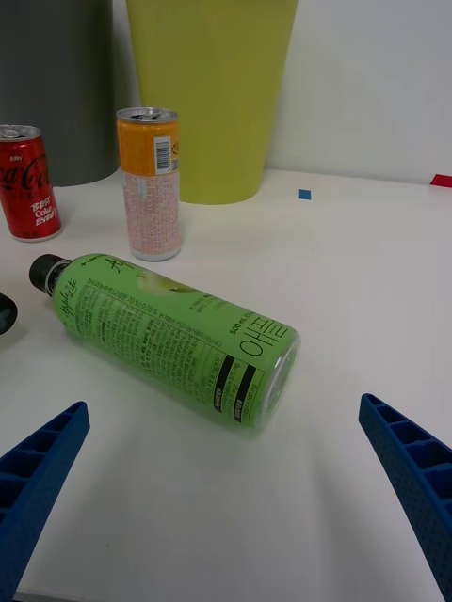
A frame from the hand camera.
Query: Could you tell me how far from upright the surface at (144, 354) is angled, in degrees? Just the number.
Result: 7
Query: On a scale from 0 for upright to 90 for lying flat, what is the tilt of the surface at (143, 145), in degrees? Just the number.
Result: 1
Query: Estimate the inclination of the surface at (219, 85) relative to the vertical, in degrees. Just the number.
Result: 5
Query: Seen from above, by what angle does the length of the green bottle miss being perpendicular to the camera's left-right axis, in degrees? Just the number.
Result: 63
